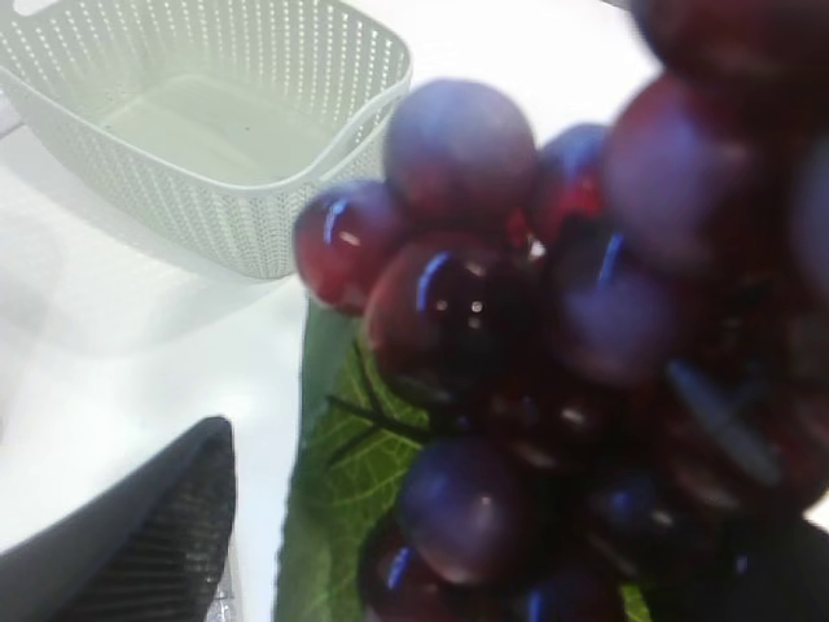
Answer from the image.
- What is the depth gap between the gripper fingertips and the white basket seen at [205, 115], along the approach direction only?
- 342 millimeters
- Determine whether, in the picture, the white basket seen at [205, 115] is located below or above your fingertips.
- above
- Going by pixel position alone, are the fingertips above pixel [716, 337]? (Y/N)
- N
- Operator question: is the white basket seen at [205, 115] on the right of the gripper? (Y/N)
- N
